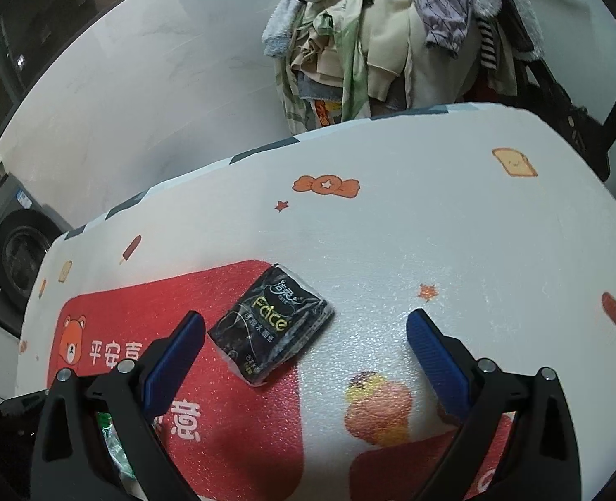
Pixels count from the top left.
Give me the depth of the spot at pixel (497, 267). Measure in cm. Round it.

13 cm

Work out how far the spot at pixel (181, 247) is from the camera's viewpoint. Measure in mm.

226 mm

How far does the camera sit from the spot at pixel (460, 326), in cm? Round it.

12 cm

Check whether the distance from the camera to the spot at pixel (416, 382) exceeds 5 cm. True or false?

True

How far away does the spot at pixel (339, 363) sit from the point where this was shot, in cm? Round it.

13 cm

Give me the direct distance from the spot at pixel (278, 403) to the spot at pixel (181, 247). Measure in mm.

171 mm

